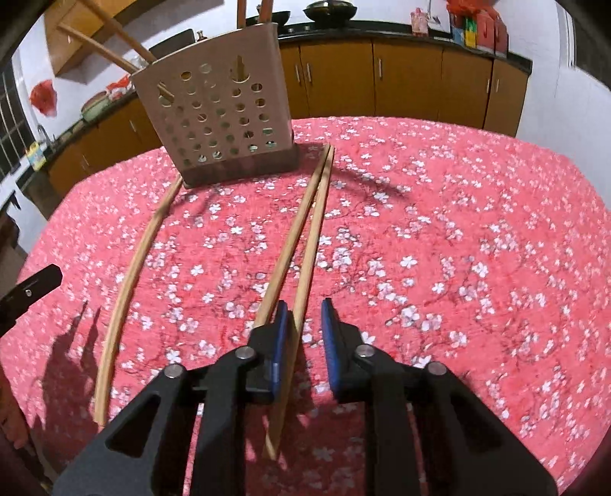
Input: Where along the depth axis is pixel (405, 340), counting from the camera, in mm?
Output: 112
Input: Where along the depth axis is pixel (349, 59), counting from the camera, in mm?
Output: 917
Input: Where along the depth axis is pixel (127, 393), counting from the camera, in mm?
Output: 101
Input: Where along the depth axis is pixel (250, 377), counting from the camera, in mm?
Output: 70
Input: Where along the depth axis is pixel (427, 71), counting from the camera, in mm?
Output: 898
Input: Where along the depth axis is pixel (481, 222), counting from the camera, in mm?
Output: 154
